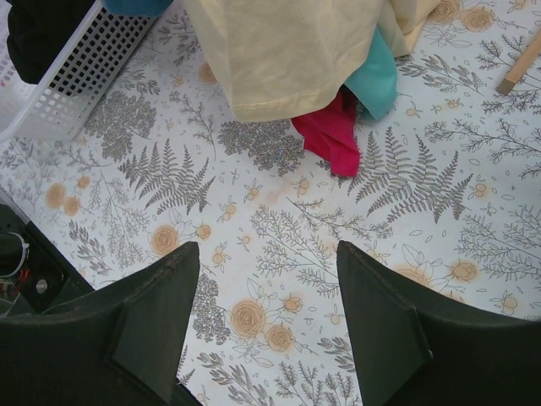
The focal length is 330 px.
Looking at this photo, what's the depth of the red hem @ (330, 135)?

Around 35.4 cm.

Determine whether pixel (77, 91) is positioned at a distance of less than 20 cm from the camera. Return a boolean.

False

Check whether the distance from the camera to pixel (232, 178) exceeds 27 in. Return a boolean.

False

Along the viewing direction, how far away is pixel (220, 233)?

Around 40.3 cm.

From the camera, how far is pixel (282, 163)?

Around 39.5 cm.

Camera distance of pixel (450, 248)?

Around 32.3 cm.

